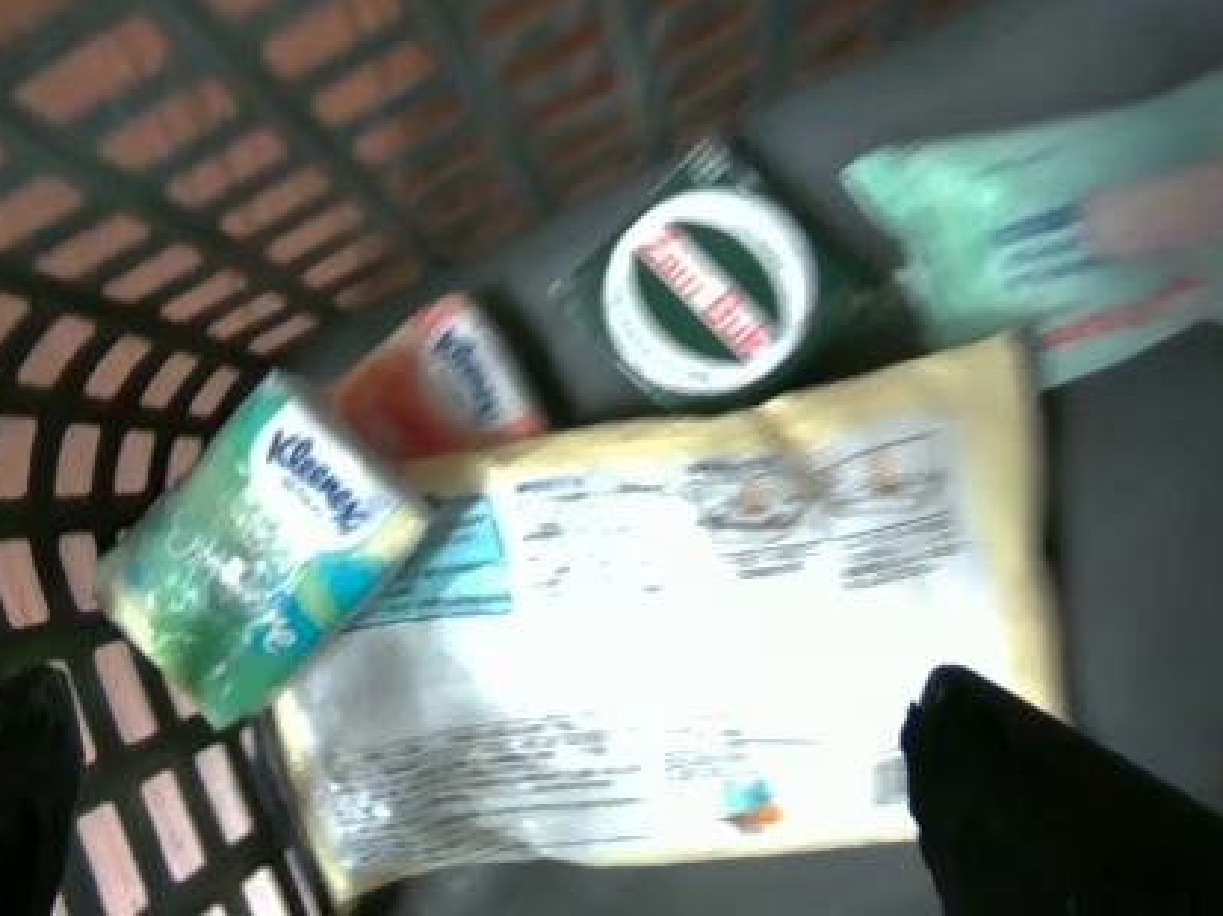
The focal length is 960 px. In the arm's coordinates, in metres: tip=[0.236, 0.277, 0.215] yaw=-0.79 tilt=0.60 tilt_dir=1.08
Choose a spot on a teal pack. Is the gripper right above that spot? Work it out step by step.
Teal pack: at (270, 545)
Where the gripper would land: (599, 588)
Error right in the picture ≈ -0.075 m
Error up in the picture ≈ 0.011 m
Picture right, in the arm's axes = (cos(yaw), sin(yaw)) = (cos(-0.79), sin(-0.79)) = (0.704, -0.710)
Picture up, in the arm's axes = (-sin(yaw), cos(yaw)) = (0.710, 0.704)
Move = error right * picture right + error up * picture up = -0.075 * (0.704, -0.710) + 0.011 * (0.710, 0.704) = (-0.045, 0.061) m
Target = tip + move = (0.236, 0.277) + (-0.045, 0.061) = (0.191, 0.338) m
Distance to move = sqrt((-0.045)^2 + 0.061^2) = 0.076 m
Lined up (within 0.02 m)? 0.076 >= 0.02, so no
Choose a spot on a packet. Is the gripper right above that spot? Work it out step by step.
Packet: at (615, 689)
Where the gripper would land: (599, 588)
Error right in the picture ≈ 0.003 m
Error up in the picture ≈ -0.027 m
Picture right, in the arm's axes = (cos(yaw), sin(yaw)) = (cos(-0.79), sin(-0.79)) = (0.704, -0.710)
Picture up, in the arm's axes = (-sin(yaw), cos(yaw)) = (0.710, 0.704)
Move = error right * picture right + error up * picture up = 0.003 * (0.704, -0.710) + (-0.027) * (0.710, 0.704) = (-0.017, -0.021) m
Target = tip + move = (0.236, 0.277) + (-0.017, -0.021) = (0.219, 0.256) m
Distance to move = sqrt((-0.017)^2 + (-0.021)^2) = 0.027 m
Lined up (within 0.02 m)? 0.027 >= 0.02, so no
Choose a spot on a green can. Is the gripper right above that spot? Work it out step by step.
Green can: at (716, 294)
Where the gripper would land: (599, 588)
Error right in the picture ≈ 0.031 m
Error up in the picture ≈ 0.079 m
Picture right, in the arm's axes = (cos(yaw), sin(yaw)) = (cos(-0.79), sin(-0.79)) = (0.704, -0.710)
Picture up, in the arm's axes = (-sin(yaw), cos(yaw)) = (0.710, 0.704)
Move = error right * picture right + error up * picture up = 0.031 * (0.704, -0.710) + 0.079 * (0.710, 0.704) = (0.078, 0.034) m
Target = tip + move = (0.236, 0.277) + (0.078, 0.034) = (0.314, 0.311) m
Distance to move = sqrt(0.078^2 + 0.034^2) = 0.085 m
Lined up (within 0.02 m)? 0.085 >= 0.02, so no
